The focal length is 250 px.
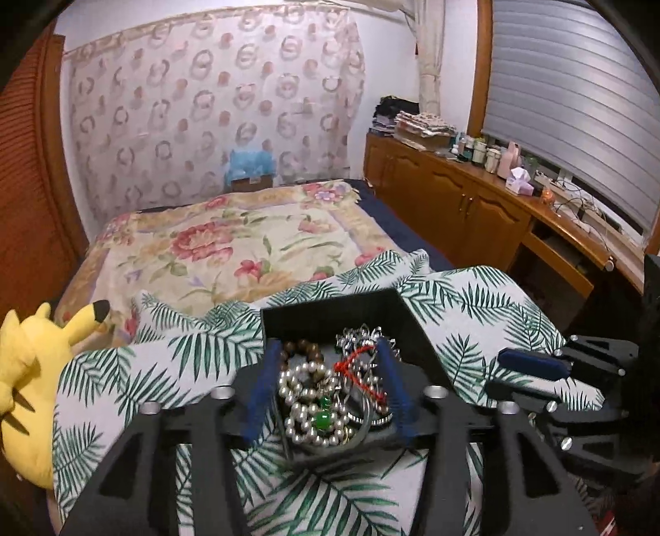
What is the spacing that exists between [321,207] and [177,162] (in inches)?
48.60

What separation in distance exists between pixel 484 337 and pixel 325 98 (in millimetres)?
1979

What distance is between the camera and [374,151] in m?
1.907

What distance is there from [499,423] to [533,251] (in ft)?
4.073

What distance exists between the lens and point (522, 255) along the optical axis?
102.2 cm

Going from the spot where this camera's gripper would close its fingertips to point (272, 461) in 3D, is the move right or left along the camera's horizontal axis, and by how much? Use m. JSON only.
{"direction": "left", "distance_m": 0.045}

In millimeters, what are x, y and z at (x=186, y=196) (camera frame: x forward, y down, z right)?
(1661, -657, -1107)

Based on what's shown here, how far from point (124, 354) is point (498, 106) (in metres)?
2.118

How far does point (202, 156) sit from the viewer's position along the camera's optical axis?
1539 millimetres

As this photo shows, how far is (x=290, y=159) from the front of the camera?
71.78 inches

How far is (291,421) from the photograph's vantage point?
0.546 feet

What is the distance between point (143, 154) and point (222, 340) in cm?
189.9

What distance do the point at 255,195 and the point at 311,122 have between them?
37.64 inches

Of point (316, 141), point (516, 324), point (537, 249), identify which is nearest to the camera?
point (516, 324)

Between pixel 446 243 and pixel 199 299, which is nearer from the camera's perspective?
pixel 199 299

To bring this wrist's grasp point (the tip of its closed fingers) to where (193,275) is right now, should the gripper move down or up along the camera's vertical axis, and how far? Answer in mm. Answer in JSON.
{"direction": "up", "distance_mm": 52}

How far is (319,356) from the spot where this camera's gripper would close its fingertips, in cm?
9.5

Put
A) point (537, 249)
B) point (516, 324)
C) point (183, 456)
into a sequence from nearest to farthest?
point (183, 456) → point (516, 324) → point (537, 249)

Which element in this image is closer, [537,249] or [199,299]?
[199,299]

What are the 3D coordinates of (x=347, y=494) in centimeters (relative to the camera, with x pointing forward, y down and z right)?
(14.4, 16.5, 1.4)

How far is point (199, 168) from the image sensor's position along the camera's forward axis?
158.4 cm

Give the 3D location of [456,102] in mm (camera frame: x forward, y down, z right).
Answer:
(1398, -1354, 962)

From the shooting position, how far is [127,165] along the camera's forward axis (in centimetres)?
128.0

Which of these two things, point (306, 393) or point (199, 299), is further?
point (199, 299)

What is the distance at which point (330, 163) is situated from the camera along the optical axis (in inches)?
76.39

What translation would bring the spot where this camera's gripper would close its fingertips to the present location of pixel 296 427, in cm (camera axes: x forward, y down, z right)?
(3.6, 7.5, -2.5)

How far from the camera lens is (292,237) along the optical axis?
94.8cm
